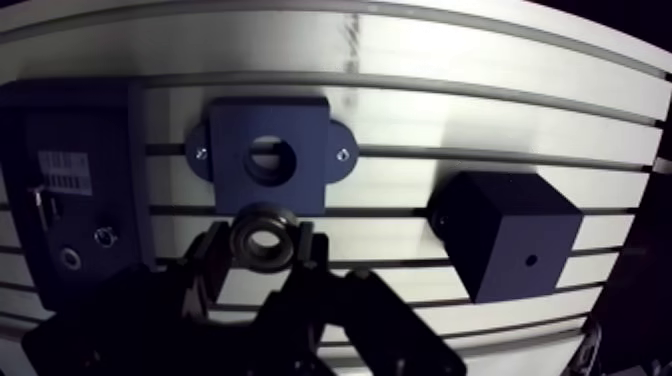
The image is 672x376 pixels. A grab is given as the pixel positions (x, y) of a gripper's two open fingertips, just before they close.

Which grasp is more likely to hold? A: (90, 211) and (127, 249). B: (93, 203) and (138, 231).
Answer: A

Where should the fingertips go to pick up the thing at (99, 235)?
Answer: [[90, 216], [127, 245]]

